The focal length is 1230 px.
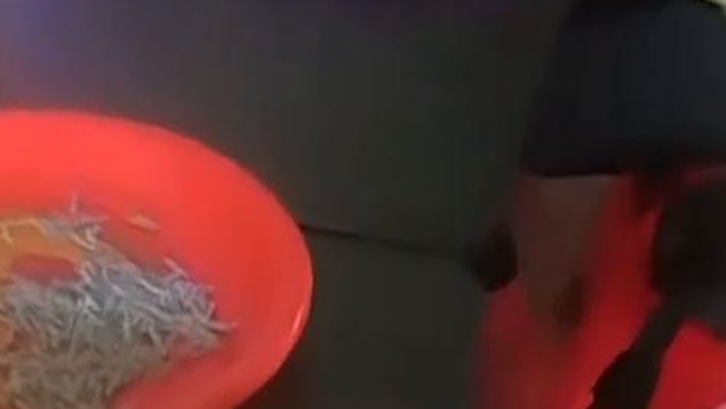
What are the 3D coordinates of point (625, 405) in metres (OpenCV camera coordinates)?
(0.207, 0.160, 0.998)

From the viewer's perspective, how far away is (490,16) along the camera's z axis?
2.684 feet

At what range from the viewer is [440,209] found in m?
1.17

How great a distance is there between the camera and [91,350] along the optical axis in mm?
430

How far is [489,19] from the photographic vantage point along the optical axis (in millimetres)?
825

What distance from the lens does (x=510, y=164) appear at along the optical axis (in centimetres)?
112.9

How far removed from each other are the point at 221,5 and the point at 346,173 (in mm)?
260

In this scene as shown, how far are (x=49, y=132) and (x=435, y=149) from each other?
0.57 metres

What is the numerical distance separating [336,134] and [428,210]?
0.18 metres

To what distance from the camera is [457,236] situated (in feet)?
3.98

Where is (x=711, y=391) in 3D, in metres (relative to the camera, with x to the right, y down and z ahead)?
(0.256, 0.140, 0.940)

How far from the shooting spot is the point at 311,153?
1064 millimetres

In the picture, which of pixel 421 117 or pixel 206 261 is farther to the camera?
pixel 421 117

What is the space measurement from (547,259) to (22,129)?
0.89 meters

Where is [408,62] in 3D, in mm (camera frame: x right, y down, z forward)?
(31, -101, 895)

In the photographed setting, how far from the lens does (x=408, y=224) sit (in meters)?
1.19

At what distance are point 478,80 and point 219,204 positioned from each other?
46.2cm

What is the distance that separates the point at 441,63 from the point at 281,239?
438 mm

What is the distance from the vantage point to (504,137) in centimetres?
106.1
